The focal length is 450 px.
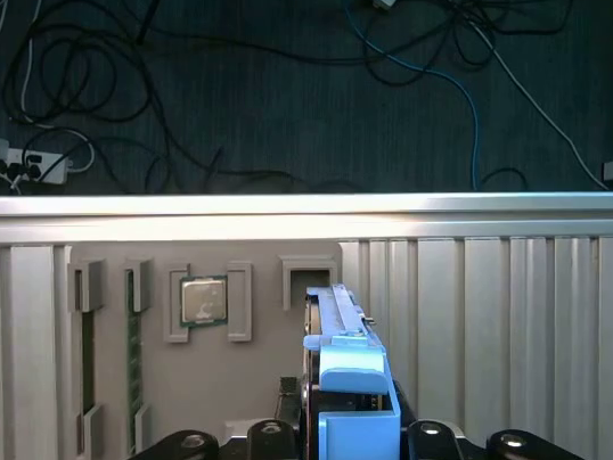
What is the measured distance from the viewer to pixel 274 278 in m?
0.352

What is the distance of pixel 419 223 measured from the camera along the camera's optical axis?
0.368m

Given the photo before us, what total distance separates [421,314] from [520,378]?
0.337 ft

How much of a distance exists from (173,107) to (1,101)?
441mm

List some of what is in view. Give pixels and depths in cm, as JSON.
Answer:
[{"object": "processor chip", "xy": [202, 301], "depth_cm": 34.3}, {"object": "disk", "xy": [346, 389], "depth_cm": 11.7}, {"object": "grey parts tray", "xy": [262, 382], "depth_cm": 35.4}]

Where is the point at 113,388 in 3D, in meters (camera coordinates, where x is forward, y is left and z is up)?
(0.349, 0.148, -0.122)

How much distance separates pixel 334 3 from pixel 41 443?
1.171 m

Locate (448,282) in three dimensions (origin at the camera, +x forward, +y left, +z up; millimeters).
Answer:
(370, -117, -44)

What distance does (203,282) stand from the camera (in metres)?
0.344

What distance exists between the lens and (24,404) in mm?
354

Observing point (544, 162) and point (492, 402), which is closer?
point (492, 402)

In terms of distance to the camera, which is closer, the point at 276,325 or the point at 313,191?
the point at 276,325

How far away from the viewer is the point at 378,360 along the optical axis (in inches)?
4.74

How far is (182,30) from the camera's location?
1173 mm

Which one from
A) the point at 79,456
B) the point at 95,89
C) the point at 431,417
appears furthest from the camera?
the point at 95,89

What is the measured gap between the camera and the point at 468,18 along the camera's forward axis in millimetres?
1207

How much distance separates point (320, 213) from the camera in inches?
14.37

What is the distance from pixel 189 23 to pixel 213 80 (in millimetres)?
161
